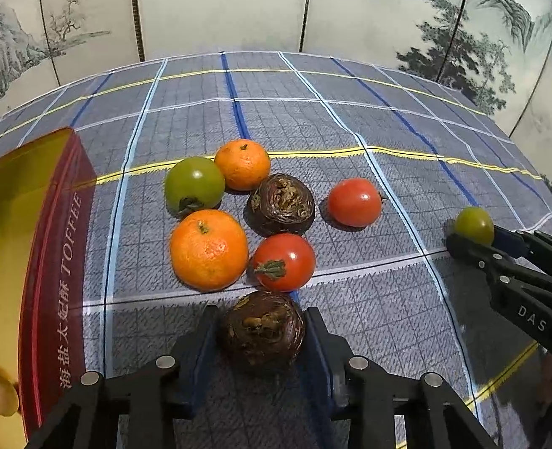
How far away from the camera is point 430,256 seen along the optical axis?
6.22 inches

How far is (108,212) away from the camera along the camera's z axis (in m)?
0.153

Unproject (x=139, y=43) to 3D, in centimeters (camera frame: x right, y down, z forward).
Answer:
(-38.6, -54.9, 54.8)

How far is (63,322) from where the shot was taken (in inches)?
3.43

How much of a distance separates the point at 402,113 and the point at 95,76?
1.704 feet

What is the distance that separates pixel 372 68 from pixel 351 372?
53.5 centimetres

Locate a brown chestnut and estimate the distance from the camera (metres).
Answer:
[261,329], 0.095 metres

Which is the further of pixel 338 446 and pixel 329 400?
pixel 338 446

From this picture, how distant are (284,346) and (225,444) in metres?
0.056

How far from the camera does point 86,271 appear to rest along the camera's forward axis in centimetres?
12.5

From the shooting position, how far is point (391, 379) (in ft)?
0.223

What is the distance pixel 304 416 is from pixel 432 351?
83mm

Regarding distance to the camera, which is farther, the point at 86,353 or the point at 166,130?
the point at 166,130

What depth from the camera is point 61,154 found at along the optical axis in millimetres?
116

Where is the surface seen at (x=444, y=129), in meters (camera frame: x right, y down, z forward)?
(0.248, -0.144, 0.302)

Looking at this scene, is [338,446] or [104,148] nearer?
[338,446]

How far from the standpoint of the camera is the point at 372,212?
150mm

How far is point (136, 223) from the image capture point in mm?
149
